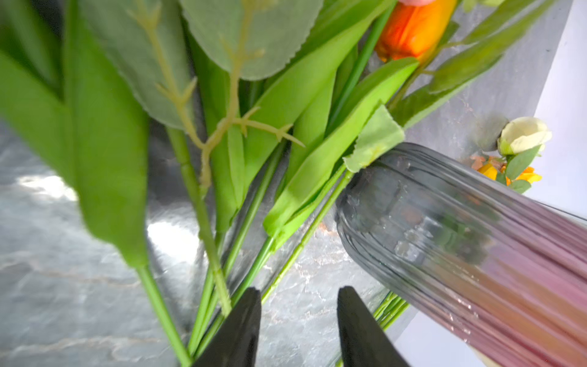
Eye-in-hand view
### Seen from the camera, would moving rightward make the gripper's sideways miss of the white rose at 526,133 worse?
no

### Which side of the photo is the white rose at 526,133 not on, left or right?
left

